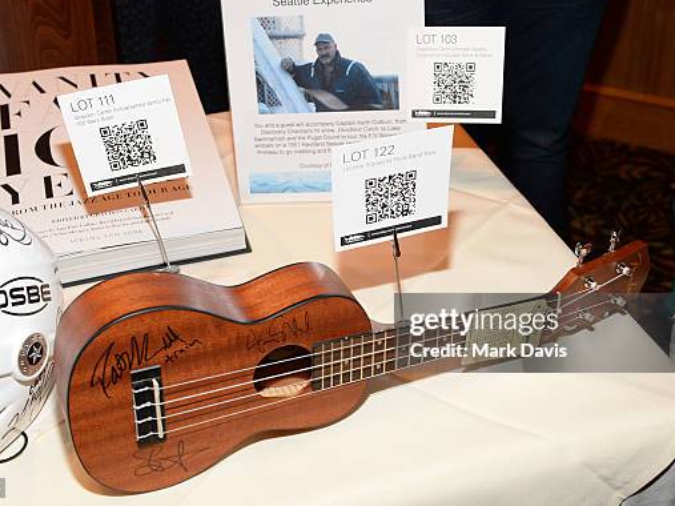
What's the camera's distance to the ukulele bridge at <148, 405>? Somewhere near 103 cm.
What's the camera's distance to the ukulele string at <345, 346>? Somewhere near 108 cm.
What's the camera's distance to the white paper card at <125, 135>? Somewhere near 115 cm.
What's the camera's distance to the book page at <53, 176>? Somewhere near 129 cm.
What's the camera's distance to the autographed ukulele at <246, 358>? Somewhere near 106 cm.
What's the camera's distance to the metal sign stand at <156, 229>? Somewhere near 124 cm.
